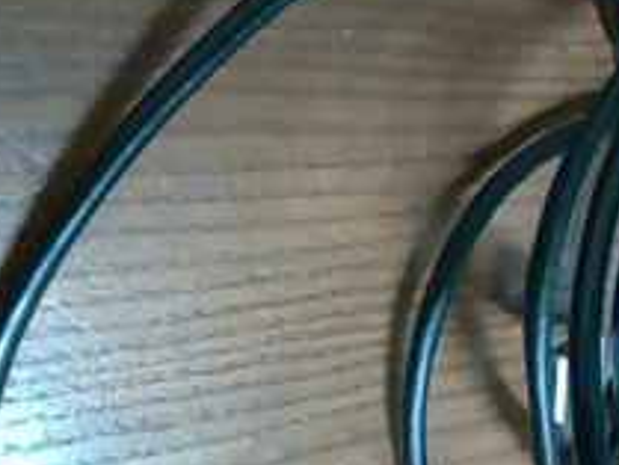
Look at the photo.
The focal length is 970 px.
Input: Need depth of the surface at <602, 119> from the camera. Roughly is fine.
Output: 163 mm.
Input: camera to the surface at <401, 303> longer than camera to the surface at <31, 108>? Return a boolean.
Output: True
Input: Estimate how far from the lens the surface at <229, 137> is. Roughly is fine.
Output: 143 mm.
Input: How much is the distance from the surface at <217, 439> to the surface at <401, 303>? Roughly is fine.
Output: 39 mm.
